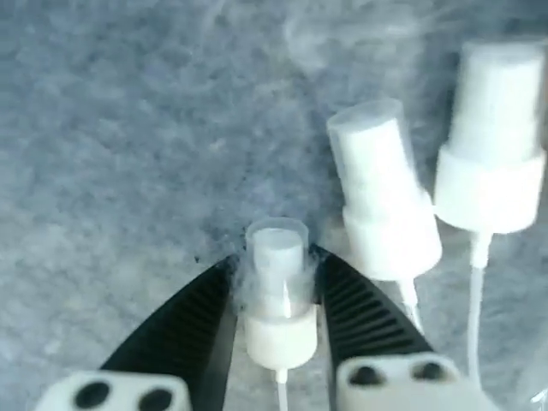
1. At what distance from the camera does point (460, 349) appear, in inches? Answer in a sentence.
Point (460, 349) sits 5.3 inches from the camera.
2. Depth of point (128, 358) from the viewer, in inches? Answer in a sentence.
The distance from the camera to point (128, 358) is 3.4 inches.
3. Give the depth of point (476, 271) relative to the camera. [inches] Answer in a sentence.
Point (476, 271) appears at a camera distance of 4.5 inches.
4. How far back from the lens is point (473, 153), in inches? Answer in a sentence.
The camera is separated from point (473, 153) by 3.3 inches.
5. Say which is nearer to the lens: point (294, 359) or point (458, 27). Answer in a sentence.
Comparing point (294, 359) and point (458, 27), the smaller distance from the camera belongs to point (458, 27).
